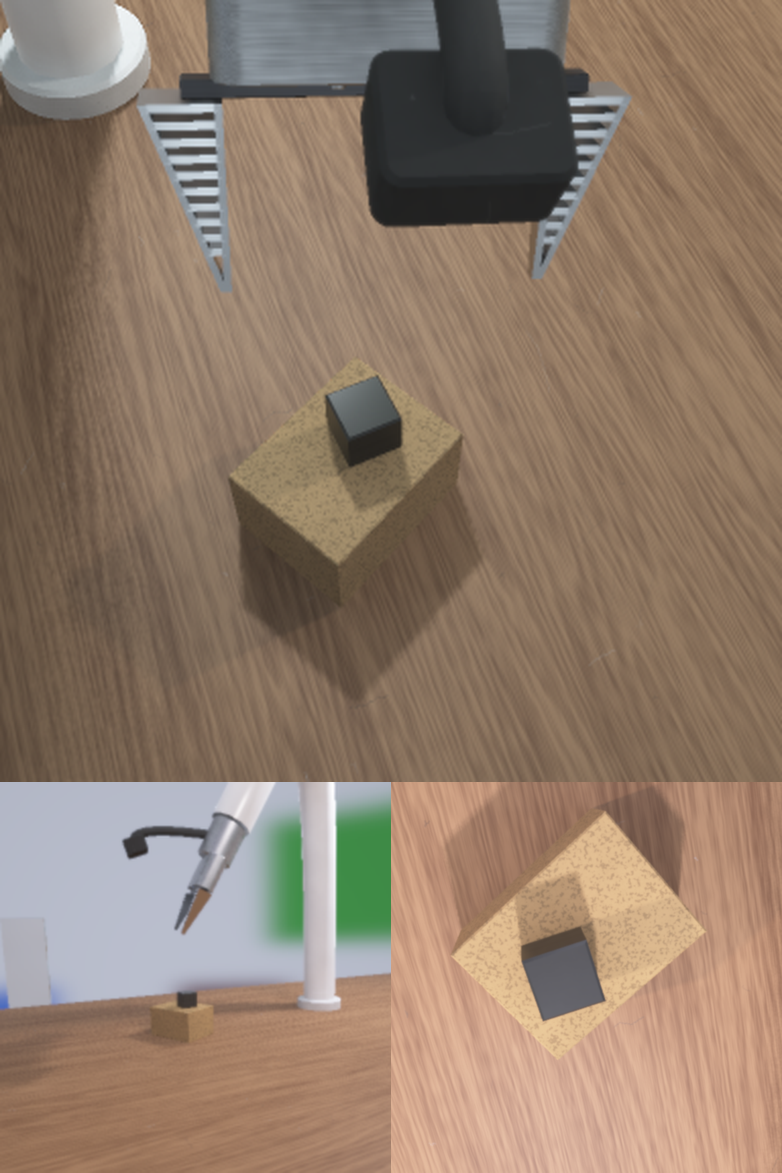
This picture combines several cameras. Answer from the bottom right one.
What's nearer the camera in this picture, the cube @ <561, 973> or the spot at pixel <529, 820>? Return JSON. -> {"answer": "cube @ <561, 973>"}
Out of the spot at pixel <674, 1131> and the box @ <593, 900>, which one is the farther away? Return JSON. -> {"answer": "spot at pixel <674, 1131>"}
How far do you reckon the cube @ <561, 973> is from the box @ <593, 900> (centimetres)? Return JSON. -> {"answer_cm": 3.7}
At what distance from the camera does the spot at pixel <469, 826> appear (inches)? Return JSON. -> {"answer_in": 10.7}
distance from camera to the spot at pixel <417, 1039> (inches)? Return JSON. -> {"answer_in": 11.7}
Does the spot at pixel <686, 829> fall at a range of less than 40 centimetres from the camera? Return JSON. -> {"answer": true}
